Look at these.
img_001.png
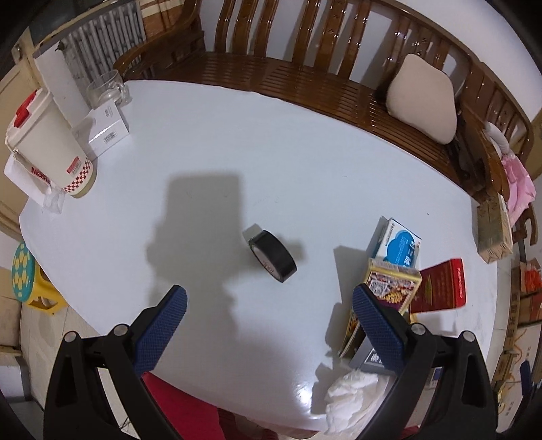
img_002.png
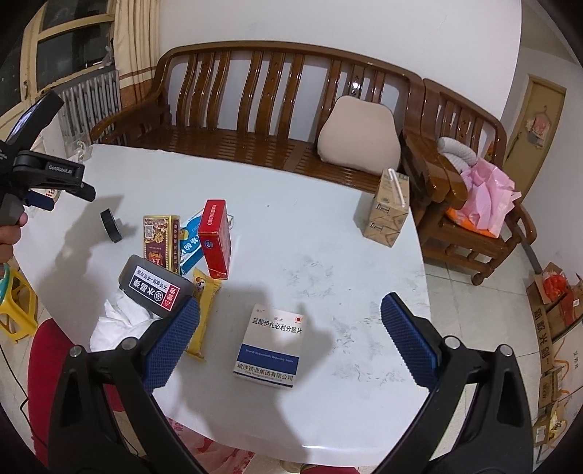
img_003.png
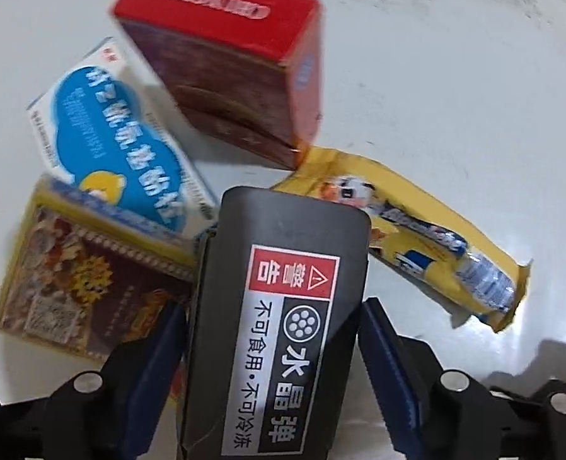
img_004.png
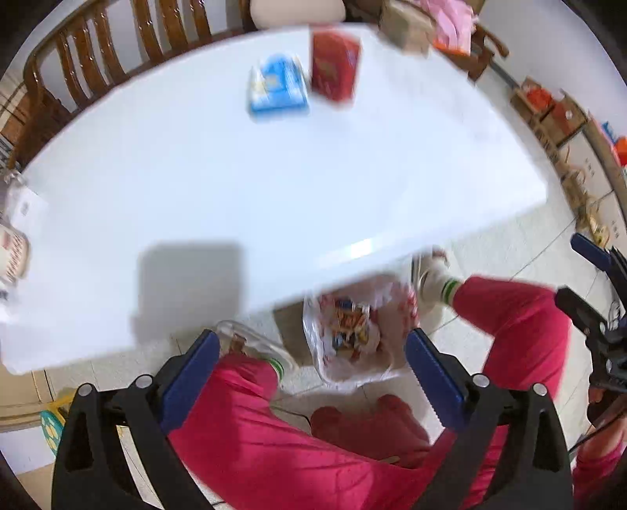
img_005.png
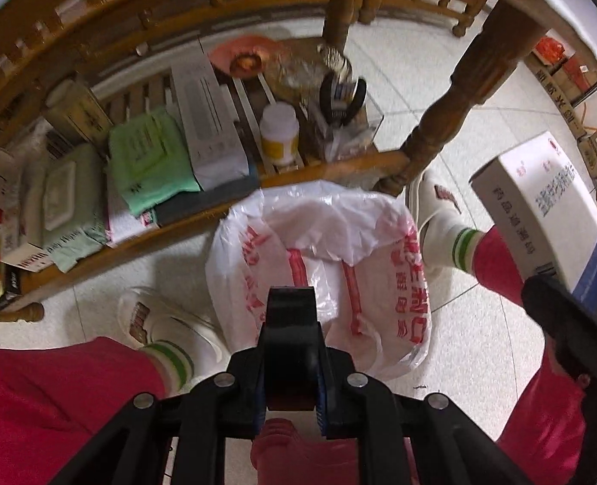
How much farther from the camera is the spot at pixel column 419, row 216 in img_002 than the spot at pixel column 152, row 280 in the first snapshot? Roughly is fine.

57 centimetres

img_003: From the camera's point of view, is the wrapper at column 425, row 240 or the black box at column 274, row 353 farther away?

the wrapper

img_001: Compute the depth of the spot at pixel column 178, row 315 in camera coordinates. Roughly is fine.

9 centimetres

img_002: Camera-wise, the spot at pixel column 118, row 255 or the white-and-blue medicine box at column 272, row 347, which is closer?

the white-and-blue medicine box at column 272, row 347

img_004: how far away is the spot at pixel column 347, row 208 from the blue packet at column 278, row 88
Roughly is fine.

16 centimetres

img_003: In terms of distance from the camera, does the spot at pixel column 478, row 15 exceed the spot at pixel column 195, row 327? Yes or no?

yes

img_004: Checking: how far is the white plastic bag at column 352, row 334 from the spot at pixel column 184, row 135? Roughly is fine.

58 centimetres

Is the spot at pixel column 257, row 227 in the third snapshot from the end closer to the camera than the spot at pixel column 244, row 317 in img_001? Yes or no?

yes

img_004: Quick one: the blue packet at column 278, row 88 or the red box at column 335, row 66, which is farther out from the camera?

the blue packet

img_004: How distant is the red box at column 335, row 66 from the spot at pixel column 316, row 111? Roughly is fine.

6 centimetres

